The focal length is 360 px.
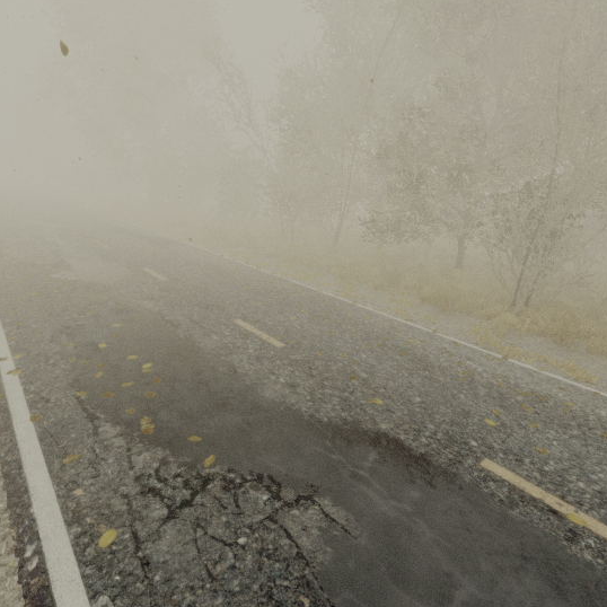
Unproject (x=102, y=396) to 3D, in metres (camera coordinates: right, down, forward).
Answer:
(-2.57, 1.18, 4.61)

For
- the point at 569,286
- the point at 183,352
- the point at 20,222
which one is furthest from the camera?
the point at 20,222

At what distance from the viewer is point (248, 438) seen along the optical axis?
404 centimetres

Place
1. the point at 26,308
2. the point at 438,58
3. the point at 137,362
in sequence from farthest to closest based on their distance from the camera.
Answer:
1. the point at 438,58
2. the point at 26,308
3. the point at 137,362

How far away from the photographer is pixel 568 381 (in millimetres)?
6322

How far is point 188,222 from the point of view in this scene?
2239 centimetres

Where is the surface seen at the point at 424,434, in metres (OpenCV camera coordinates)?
(1.45, 1.57, 4.32)

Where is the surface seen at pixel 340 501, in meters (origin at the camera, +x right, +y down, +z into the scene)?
(0.33, 1.81, 3.32)

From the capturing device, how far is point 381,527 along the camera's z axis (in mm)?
3093

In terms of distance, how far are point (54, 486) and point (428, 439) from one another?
3.85m

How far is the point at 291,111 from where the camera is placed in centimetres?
1749

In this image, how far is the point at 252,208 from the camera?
88.7 ft

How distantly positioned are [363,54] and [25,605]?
16172 millimetres

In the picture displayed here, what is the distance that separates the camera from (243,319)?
742 centimetres

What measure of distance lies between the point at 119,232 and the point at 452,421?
657 inches

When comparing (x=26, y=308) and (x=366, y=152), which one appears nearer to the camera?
(x=26, y=308)

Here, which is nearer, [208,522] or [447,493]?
[208,522]

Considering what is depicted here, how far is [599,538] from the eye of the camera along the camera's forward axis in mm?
3148

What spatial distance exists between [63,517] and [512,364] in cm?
703

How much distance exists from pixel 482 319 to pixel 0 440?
33.4 feet

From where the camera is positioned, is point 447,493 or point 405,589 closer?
point 405,589

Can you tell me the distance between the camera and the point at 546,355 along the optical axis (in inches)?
299
